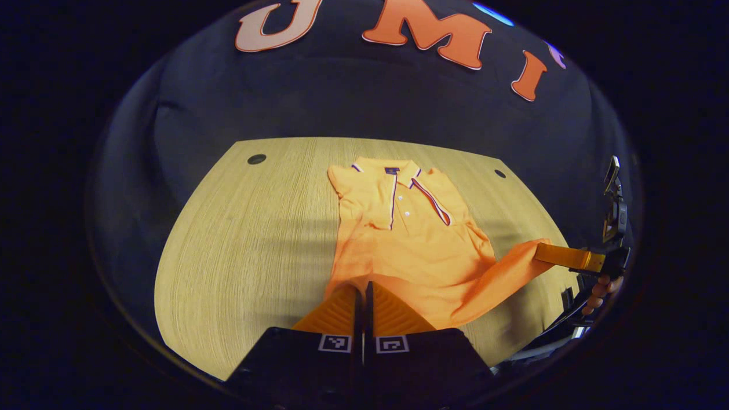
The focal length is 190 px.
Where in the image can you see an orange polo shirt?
(398, 228)

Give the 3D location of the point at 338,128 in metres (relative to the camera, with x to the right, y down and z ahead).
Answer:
(-0.089, -0.299, 0.587)

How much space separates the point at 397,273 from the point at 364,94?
0.556 meters

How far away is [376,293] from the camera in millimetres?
124

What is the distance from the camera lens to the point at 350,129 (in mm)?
595

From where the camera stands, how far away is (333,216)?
35.2cm

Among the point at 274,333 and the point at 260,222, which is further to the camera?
the point at 260,222

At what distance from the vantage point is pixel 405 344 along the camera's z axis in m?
0.059

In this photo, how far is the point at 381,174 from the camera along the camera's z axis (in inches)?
18.40

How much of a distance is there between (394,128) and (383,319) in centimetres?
64.7

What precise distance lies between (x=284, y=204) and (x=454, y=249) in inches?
13.92

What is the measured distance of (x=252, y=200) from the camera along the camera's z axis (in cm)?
35.9

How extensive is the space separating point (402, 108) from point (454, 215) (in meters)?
0.424

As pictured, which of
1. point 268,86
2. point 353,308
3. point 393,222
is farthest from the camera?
point 268,86

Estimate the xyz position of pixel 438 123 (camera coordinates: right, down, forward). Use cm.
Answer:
(26.4, -33.3, 57.0)

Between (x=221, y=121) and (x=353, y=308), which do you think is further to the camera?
(x=221, y=121)

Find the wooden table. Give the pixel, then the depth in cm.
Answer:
(254, 228), 30.6 cm

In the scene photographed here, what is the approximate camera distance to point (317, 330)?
0.247ft

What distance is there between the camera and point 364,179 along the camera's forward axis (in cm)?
44.1
